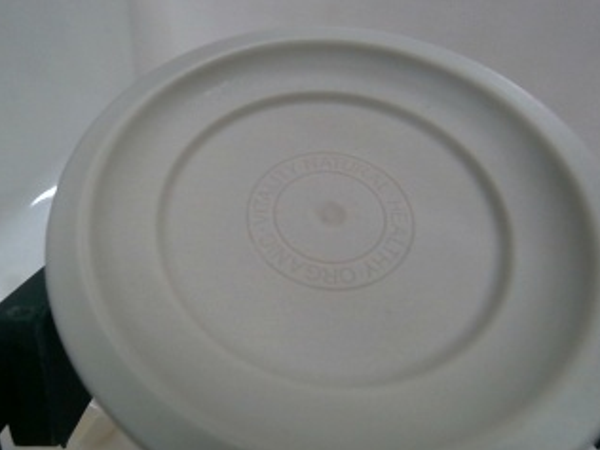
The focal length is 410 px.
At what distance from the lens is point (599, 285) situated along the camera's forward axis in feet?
0.223

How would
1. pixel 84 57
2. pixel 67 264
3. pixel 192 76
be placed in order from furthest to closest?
pixel 84 57 → pixel 192 76 → pixel 67 264

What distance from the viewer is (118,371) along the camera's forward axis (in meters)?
0.055

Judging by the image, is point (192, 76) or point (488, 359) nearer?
point (488, 359)

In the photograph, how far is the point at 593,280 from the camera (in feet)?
0.226

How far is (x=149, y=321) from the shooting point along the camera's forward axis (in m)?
0.061

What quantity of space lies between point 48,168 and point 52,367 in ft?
0.400

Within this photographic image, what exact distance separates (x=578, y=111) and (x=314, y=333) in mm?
102

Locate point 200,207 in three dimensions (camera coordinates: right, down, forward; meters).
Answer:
(-0.019, -0.003, 0.077)

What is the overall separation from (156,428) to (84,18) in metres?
0.152

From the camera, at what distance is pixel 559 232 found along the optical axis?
0.075m

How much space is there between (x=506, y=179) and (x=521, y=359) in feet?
0.113

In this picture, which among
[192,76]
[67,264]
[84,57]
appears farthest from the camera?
[84,57]

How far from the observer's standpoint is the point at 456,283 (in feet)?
0.241

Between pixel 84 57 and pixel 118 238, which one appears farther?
pixel 84 57

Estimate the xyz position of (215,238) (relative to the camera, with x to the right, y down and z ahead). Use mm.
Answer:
(-15, 2, 74)

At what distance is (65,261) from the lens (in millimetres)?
62

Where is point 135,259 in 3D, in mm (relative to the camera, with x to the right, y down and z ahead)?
(-28, 6, 67)

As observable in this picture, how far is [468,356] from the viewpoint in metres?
0.065

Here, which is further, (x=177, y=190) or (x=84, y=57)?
(x=84, y=57)

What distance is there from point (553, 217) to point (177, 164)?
0.230ft

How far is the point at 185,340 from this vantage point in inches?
2.41

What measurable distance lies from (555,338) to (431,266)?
2.1 cm
